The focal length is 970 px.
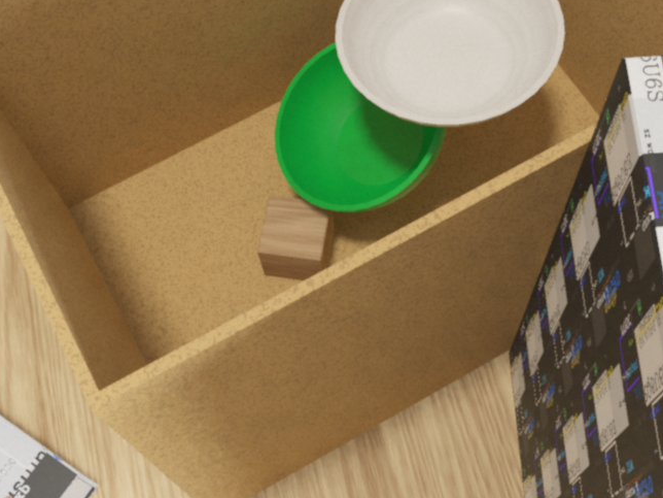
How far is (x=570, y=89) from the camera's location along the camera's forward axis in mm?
570

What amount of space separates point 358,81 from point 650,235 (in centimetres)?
22.6

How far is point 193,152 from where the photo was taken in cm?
56.7

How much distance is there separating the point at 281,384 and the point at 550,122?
279 mm

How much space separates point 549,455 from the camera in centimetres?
40.6

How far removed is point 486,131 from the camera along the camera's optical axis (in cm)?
56.2

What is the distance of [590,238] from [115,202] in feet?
1.051

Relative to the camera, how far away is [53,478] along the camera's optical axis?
1.521ft

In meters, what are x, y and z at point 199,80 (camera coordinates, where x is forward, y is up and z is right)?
(0.520, 0.090, -0.071)

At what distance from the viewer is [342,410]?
1.436ft

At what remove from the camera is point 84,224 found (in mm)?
552

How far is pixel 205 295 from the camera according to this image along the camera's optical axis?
1.742 ft

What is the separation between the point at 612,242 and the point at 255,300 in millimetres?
274

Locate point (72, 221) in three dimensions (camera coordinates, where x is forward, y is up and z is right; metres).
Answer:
(0.539, 0.015, -0.144)

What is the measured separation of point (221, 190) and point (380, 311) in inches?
9.10

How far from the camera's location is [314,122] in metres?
0.534

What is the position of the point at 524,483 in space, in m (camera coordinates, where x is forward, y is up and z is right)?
(0.478, -0.115, 0.095)
